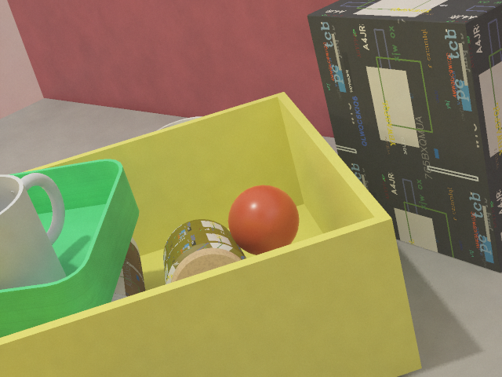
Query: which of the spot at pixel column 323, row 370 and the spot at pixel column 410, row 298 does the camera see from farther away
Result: The spot at pixel column 410, row 298
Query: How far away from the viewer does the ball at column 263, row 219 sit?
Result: Roughly 24.9 in
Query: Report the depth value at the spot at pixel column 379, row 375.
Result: Roughly 22.4 in
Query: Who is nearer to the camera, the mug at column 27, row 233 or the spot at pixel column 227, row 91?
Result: The mug at column 27, row 233
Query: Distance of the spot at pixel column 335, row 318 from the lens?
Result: Roughly 21.4 in
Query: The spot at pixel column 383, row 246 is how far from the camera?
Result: Roughly 20.9 in
